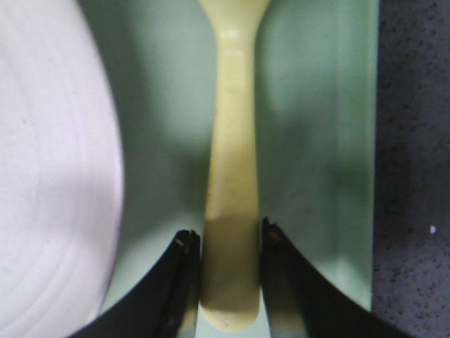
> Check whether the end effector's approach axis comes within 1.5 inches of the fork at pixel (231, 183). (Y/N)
Y.
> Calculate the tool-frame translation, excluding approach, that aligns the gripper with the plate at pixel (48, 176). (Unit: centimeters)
It's 6.7 centimeters to the left and 2.0 centimeters up.
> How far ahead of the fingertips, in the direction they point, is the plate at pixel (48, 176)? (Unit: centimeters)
That'd be 2.0 centimeters.
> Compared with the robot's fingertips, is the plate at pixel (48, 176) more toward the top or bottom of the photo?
The plate at pixel (48, 176) is closer to the top edge than the robot's fingertips.
